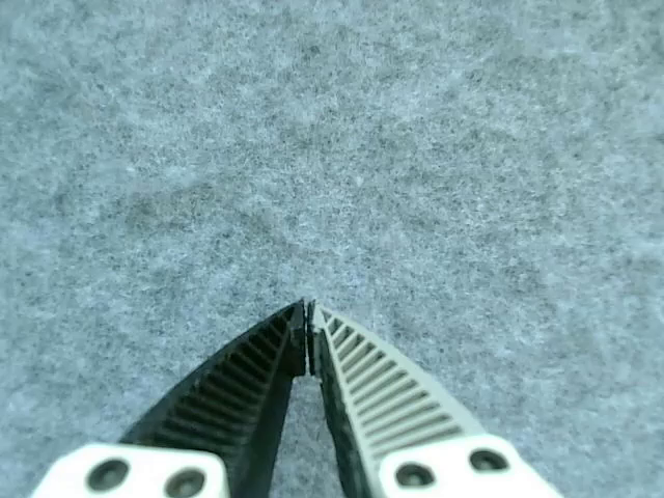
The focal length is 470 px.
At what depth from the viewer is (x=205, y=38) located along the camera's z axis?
134 millimetres

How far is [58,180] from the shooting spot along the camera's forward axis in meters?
0.13

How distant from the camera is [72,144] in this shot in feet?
0.43

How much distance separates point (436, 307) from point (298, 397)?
1.82 inches

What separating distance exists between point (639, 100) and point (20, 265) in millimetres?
182

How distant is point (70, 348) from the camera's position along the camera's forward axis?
0.13 m

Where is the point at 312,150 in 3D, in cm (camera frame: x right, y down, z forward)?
(-0.6, -2.8, 13.3)

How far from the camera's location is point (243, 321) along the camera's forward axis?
0.430 ft

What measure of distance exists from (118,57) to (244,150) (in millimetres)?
45

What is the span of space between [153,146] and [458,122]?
87mm

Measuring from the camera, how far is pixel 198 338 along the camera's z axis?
131 mm

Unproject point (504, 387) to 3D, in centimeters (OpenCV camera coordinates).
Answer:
(4.8, 3.8, 13.1)

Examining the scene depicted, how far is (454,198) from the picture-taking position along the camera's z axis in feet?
0.44

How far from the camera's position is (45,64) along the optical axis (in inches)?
5.27

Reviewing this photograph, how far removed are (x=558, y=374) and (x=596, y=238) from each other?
40 mm

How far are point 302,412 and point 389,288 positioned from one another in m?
0.04

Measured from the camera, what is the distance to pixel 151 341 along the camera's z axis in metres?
0.13

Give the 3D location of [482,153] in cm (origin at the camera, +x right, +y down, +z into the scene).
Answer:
(4.3, -2.8, 13.4)
